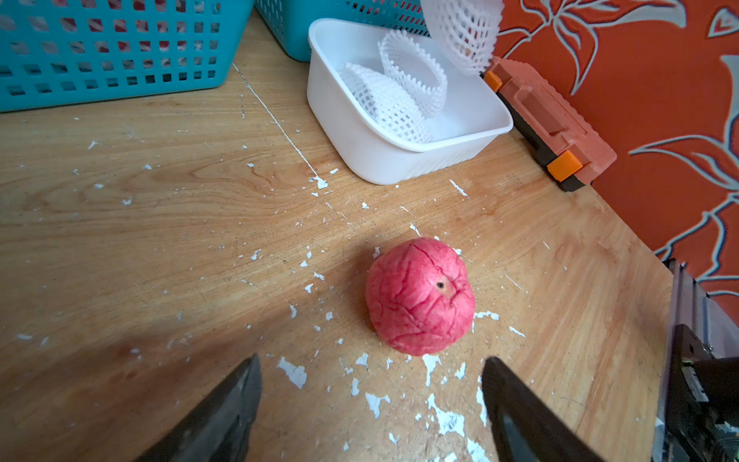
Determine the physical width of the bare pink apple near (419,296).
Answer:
Around 6.6 centimetres across.
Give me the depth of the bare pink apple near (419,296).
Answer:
I'd estimate 14.5 centimetres.
